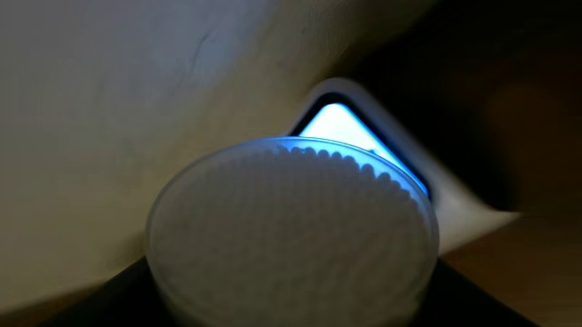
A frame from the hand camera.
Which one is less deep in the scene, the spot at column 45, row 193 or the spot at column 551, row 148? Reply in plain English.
The spot at column 551, row 148 is nearer.
